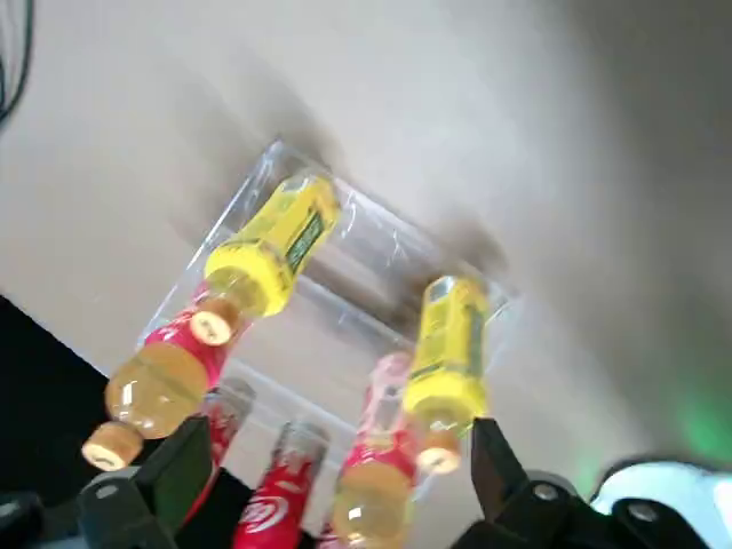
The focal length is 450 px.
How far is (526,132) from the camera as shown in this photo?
15.51 inches

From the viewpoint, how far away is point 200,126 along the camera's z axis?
46.6 cm

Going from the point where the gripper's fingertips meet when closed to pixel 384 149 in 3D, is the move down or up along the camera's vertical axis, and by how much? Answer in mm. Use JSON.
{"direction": "up", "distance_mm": 180}

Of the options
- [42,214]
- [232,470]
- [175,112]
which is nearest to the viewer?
[175,112]

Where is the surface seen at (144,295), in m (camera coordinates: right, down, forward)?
(-0.322, 0.021, 0.637)

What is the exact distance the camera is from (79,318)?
0.70m

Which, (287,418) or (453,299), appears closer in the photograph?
(453,299)

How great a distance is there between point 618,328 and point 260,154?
432 millimetres

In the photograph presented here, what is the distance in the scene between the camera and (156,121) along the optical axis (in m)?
0.47

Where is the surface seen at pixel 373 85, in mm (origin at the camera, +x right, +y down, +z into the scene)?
(5, -178, 403)

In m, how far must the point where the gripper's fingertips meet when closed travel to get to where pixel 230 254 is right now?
0.22

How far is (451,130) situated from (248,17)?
209mm

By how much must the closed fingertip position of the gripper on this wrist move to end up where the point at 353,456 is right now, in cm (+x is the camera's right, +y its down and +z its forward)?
(-0.4, 10.2, 22.8)

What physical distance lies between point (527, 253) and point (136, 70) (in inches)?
17.44

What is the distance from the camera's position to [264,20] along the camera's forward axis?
1.290 ft

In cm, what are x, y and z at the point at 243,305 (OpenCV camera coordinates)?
(-9.0, 1.8, 32.0)

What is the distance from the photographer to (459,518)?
765 mm

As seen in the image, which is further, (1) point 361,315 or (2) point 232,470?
(2) point 232,470

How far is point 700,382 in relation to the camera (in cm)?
50.0

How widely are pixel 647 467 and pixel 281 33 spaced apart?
0.67 meters

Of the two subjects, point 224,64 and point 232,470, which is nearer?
point 224,64

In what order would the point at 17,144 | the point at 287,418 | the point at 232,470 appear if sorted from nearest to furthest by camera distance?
the point at 17,144 → the point at 287,418 → the point at 232,470

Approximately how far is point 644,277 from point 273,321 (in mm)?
441

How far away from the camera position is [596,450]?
59.7cm

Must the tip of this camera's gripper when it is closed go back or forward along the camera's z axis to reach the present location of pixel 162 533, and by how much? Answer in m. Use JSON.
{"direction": "back", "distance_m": 0.077}

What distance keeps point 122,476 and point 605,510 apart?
2.207ft

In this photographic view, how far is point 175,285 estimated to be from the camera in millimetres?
609
